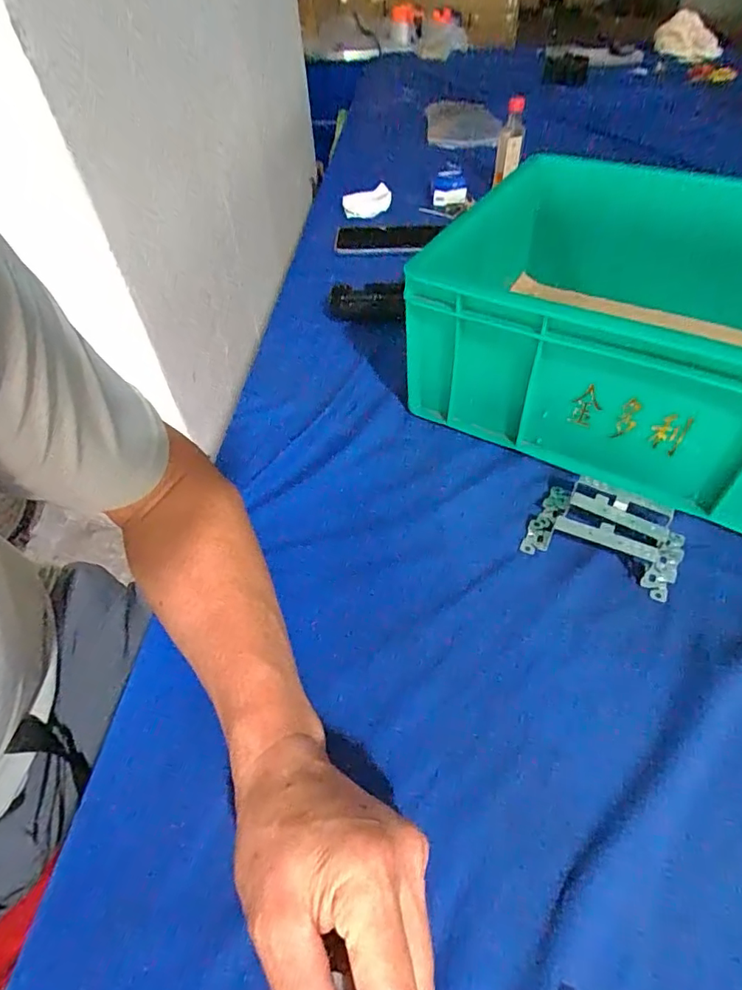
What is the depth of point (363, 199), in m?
0.797
